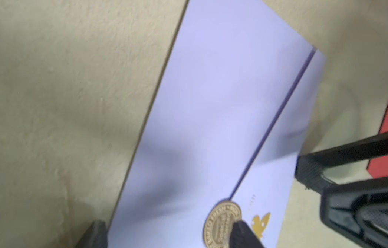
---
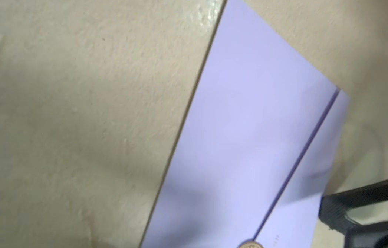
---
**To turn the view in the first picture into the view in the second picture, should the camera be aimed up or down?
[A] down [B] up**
B

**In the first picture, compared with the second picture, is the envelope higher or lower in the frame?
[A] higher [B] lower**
A

